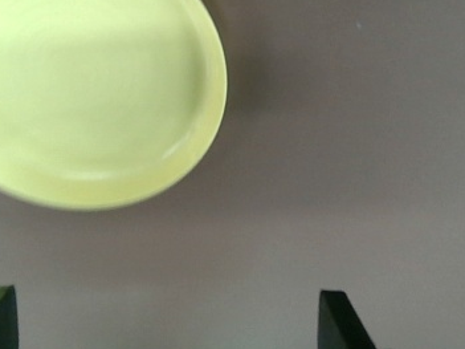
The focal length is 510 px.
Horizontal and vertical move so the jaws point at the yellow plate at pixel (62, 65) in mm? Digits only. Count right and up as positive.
(-73, 71)
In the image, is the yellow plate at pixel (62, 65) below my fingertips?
no
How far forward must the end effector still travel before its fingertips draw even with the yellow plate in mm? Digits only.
152
